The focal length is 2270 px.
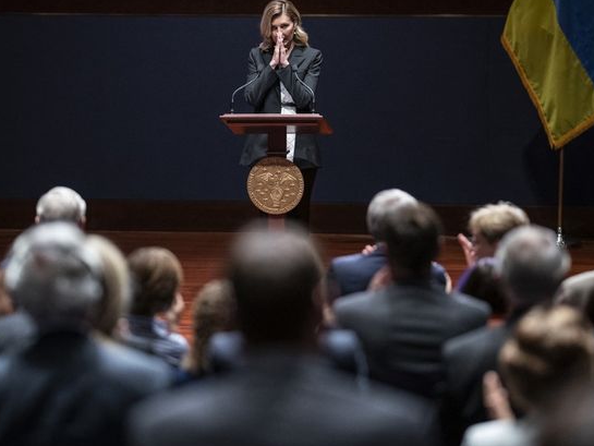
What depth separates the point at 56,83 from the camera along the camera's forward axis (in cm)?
1960

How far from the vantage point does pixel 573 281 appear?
20.5ft

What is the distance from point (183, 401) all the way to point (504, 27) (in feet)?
51.8

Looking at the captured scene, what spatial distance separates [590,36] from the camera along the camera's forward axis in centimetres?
1668

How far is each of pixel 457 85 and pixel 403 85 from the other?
18.1 inches

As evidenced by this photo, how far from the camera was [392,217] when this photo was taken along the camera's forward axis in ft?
18.9

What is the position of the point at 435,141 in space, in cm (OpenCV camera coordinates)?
(117, -69, 1926)

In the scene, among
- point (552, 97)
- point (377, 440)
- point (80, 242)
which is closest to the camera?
point (377, 440)

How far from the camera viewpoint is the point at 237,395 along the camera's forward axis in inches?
118

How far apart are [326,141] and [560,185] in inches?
119

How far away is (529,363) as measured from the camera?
12.5 ft

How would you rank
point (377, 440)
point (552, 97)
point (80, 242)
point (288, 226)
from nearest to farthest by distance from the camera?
point (377, 440) < point (80, 242) < point (288, 226) < point (552, 97)

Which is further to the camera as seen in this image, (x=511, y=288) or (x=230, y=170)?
(x=230, y=170)

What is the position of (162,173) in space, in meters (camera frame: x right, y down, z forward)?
(-1.16, -0.42, 19.67)

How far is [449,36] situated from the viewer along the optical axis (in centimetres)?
1901

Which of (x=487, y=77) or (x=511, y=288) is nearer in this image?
(x=511, y=288)

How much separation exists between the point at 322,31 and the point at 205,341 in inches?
555

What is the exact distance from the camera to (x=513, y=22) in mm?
17150

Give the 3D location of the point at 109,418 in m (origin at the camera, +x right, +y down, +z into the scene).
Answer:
(-0.34, 0.35, 4.11)

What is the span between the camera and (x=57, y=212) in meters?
7.41

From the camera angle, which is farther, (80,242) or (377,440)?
(80,242)

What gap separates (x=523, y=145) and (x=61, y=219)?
1195 cm

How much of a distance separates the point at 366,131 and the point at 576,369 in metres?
15.6
